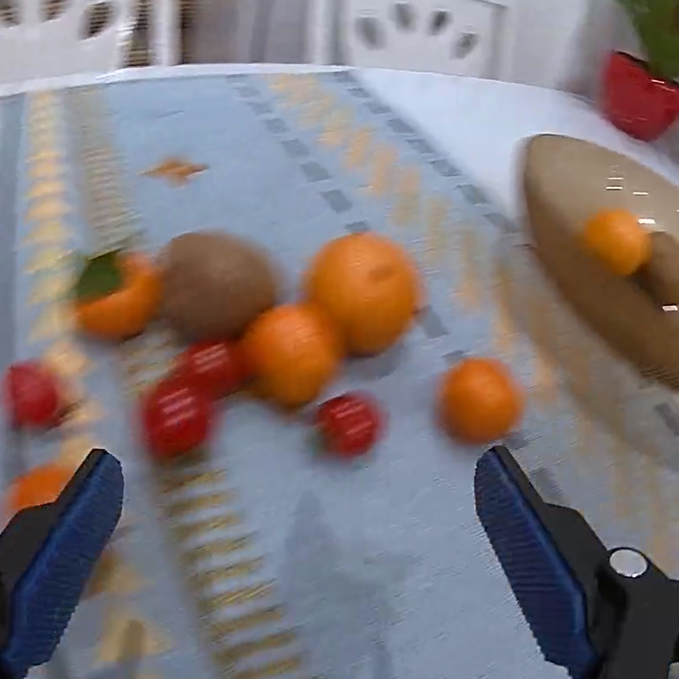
**Question:** I'm curious how wide the kiwi is.
**Answer:** 2.2 inches

**Question:** How far off is the kiwi from whoever took this picture?
**Answer:** 9.2 inches

**Question:** Estimate the camera's range to the patterned blue cloth.
**Answer:** 7.0 inches

